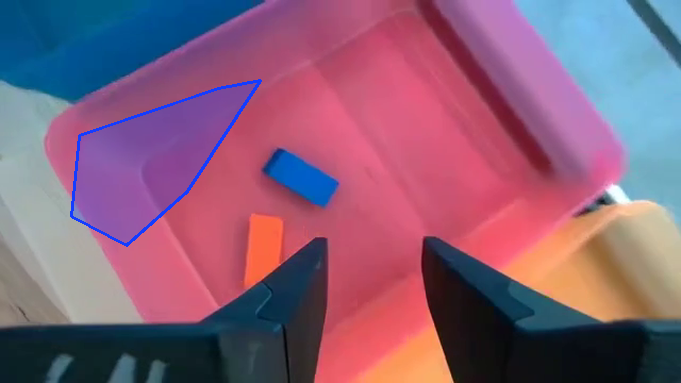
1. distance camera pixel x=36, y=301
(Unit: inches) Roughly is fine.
9
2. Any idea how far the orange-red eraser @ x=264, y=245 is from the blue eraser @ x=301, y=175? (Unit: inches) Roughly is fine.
2
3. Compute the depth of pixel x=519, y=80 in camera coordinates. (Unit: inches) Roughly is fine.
9
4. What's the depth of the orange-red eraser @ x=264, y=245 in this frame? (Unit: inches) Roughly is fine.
9
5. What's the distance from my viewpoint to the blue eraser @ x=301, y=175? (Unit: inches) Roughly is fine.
9
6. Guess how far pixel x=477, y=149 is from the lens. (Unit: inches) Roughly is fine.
10
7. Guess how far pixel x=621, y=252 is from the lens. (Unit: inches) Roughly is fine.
9
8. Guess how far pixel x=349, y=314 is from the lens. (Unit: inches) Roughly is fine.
9
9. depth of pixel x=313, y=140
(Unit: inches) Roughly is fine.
10
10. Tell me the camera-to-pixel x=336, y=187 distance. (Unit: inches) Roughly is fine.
10
